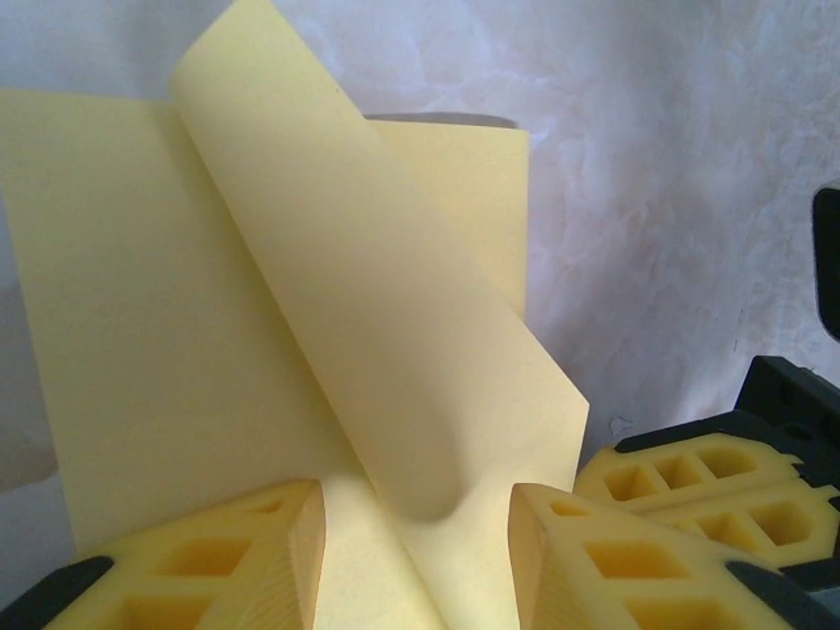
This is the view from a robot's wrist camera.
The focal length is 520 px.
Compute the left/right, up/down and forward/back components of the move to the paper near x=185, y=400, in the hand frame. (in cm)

Travel 3.5 centimetres to the left, 2.7 centimetres up and 0.5 centimetres back.

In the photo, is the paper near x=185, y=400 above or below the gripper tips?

In the photo, the paper near x=185, y=400 is above the gripper tips.

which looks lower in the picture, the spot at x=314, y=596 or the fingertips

In the picture, the spot at x=314, y=596 appears lower than the fingertips.

